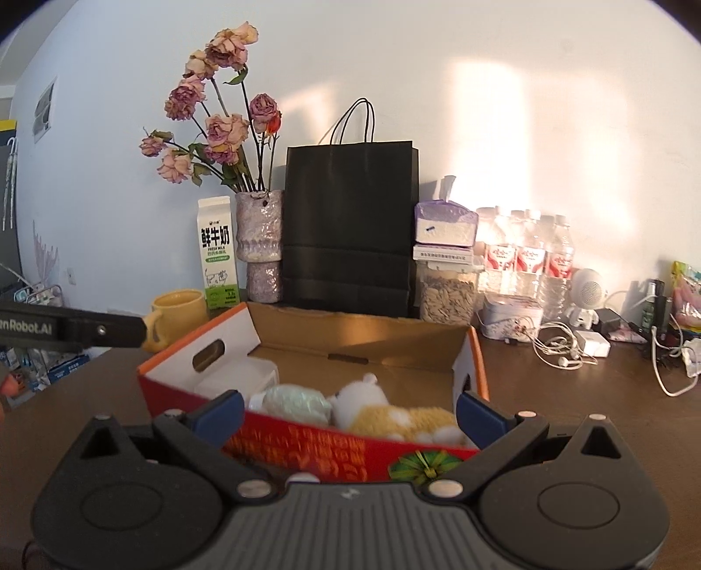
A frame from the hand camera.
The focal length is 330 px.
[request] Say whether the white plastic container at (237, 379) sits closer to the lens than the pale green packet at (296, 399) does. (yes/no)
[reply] no
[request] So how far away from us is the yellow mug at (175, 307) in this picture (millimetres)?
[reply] ~450 millimetres
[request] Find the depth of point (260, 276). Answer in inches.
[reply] ~26.6 inches
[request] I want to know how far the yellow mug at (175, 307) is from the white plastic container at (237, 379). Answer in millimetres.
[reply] ~206 millimetres
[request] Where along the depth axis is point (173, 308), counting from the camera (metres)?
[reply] ~0.449 metres
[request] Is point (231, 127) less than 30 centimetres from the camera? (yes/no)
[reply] no
